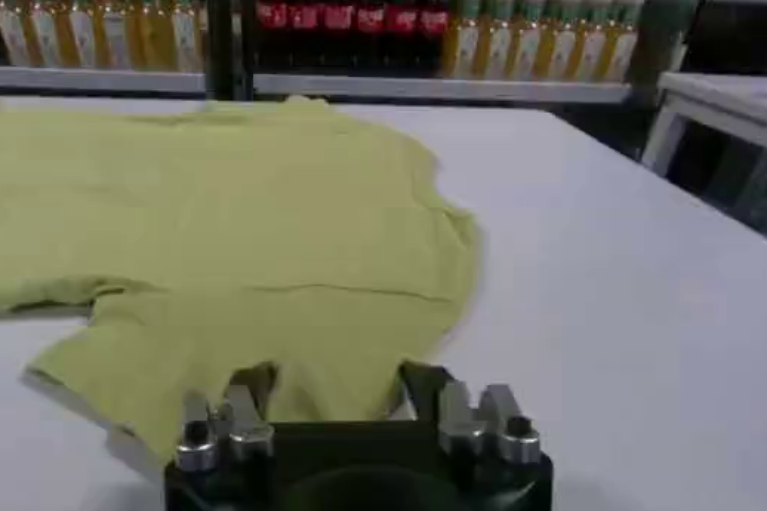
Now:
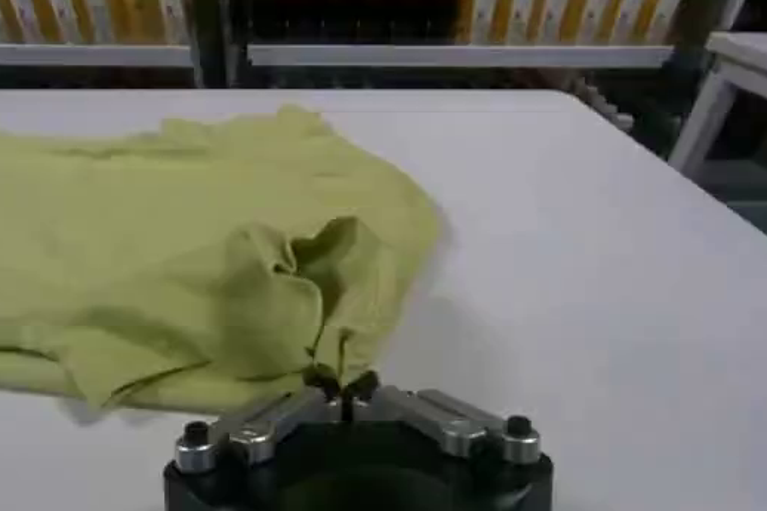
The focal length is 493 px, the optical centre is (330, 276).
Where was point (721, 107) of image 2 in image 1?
[675, 134]
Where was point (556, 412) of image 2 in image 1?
[561, 311]
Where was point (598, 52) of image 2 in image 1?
[566, 88]
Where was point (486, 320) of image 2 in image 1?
[500, 258]
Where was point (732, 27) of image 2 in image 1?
[680, 69]
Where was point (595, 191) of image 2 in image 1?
[576, 179]
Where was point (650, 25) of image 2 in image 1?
[610, 67]
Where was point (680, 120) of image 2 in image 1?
[638, 148]
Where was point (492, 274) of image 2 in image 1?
[501, 230]
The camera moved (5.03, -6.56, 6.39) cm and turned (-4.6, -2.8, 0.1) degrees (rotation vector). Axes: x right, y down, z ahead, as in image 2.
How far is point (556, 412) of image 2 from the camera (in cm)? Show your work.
In image 1: (561, 311)
Lens distortion: small
Without the rotation = (561, 311) rotated by (4.6, 2.8, -0.1) degrees = (591, 271)
Parallax in y = 271 − 412 = -141 px
Pixels from centre = 271 − 276 = -5 px
Depth = (focal length × move down − pixels from centre × move ahead) ÷ parallax = (493 × (-6.56) − (-5) × 6.39) ÷ (-141) = (-3234.08 − (-31.95)) ÷ (-141) = -3202.13 ÷ (-141) = 22.7 cm
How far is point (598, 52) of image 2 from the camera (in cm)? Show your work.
In image 1: (566, 88)
Lens distortion: small
Without the rotation = (566, 88) rotated by (4.6, 2.8, -0.1) degrees = (605, 35)
Parallax in y = 35 − 52 = -17 px
Pixels from centre = 35 − 276 = -241 px
Depth = (focal length × move down − pixels from centre × move ahead) ÷ parallax = (493 × (-6.56) − (-241) × 6.39) ÷ (-17) = (-3234.08 − (-1539.99)) ÷ (-17) = -1694.09 ÷ (-17) = 99.7 cm
